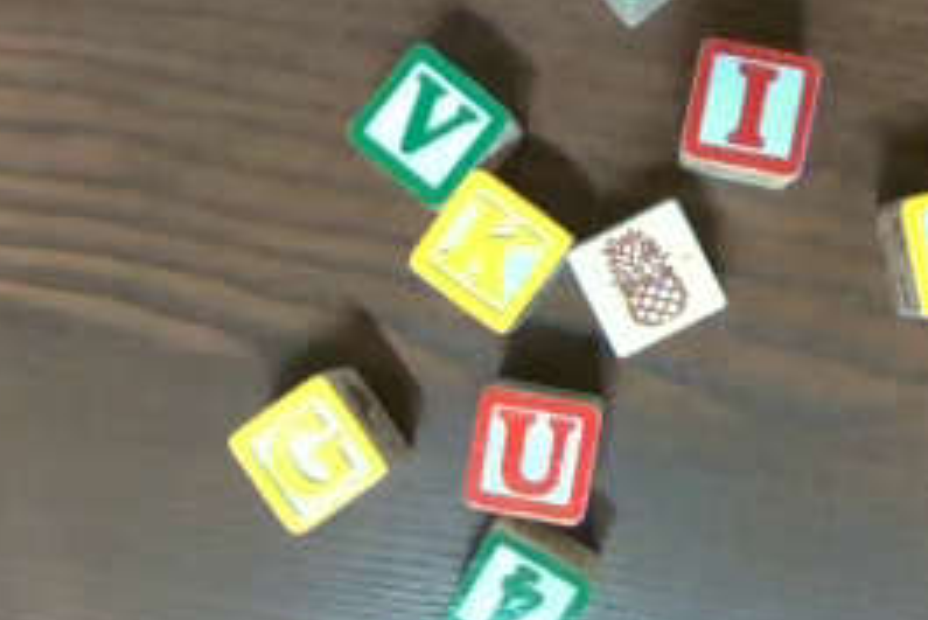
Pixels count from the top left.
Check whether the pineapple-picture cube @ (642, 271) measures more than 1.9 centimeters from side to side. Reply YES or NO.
YES.
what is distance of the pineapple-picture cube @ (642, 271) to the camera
27.9 centimeters.
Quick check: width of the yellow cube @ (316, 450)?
3.7 centimeters.
